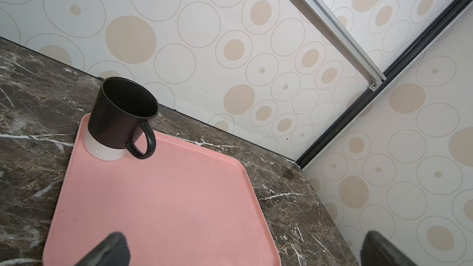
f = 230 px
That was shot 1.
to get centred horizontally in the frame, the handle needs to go right.
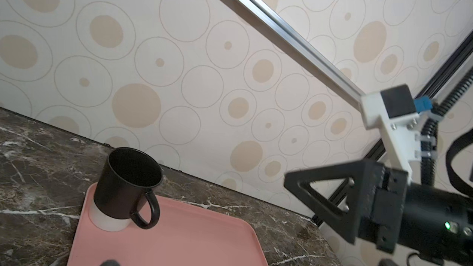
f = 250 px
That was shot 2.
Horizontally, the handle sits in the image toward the left.
